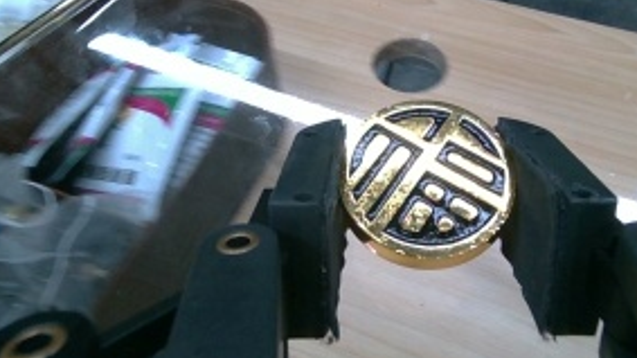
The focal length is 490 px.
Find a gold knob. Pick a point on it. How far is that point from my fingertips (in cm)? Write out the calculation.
Where the fingertips would meet: pixel (416, 149), depth ≈ 11.2 cm
Gold knob: pixel (428, 188), depth ≈ 8.6 cm
Ahead = object depth - fingertip depth = 8.6 - 11.2 = -2.6 cm
Right of the fingertips ≈ 0.0 cm
Down from the fingertips ≈ 0.5 cm
Total distance = √(ahead² + right² + down²) = √((-2.6)² + 0.0² + 0.5²) = 2.6 cm
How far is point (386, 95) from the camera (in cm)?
31.0
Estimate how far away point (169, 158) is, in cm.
22.2
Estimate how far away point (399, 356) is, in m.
0.22
